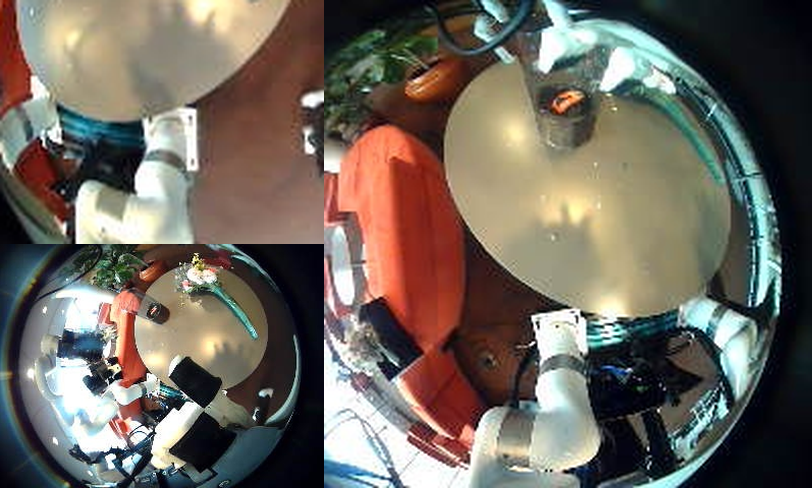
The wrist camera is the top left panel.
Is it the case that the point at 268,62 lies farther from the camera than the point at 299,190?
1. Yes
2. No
2
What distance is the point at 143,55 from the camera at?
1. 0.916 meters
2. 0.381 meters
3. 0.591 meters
2
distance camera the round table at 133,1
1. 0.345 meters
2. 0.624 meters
1
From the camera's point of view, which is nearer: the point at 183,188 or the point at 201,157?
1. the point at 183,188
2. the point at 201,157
1
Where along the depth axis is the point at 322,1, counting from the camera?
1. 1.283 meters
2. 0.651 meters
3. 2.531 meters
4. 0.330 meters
2
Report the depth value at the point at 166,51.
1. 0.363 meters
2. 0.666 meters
1
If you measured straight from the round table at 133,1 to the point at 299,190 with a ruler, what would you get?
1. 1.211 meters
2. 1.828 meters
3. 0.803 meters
2
